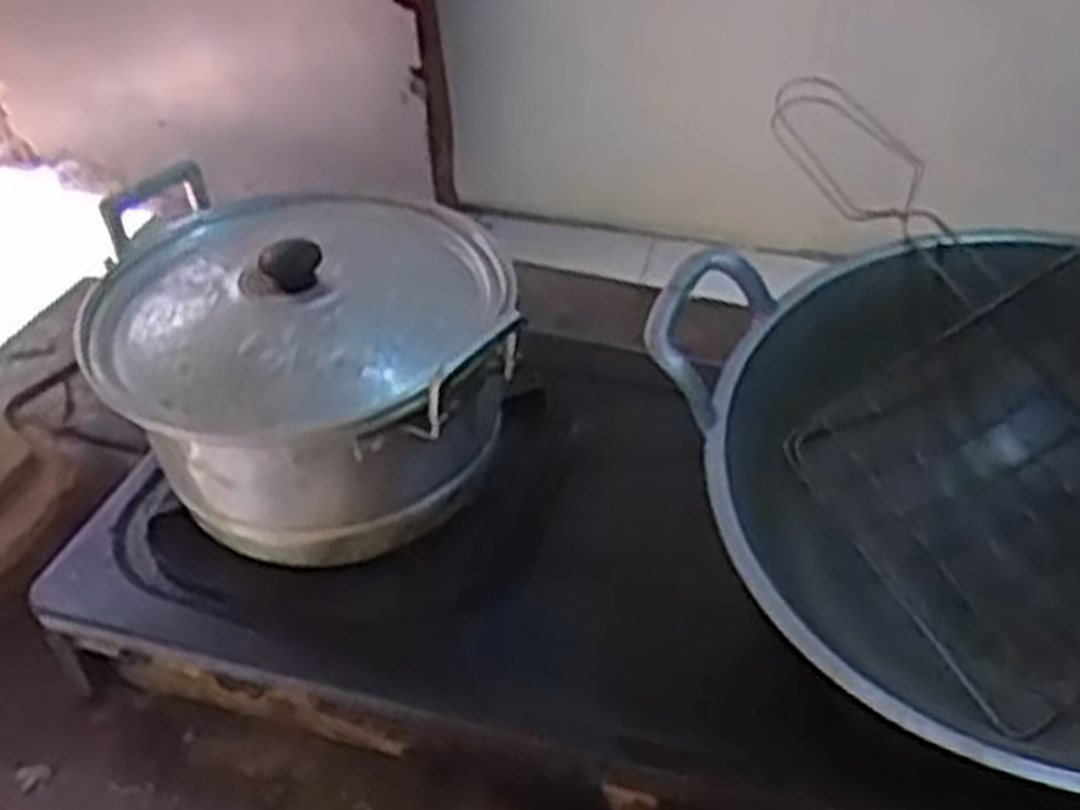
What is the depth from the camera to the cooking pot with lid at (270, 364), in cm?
77.4
